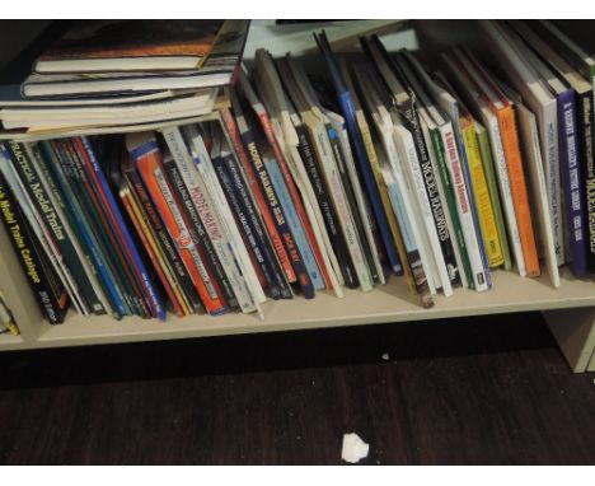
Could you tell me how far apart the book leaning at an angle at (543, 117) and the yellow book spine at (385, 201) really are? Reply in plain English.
It's about 0.2m.
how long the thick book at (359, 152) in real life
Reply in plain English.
It's 0.3m long.
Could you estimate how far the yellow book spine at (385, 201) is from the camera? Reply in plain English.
Its depth is about 1.2m.
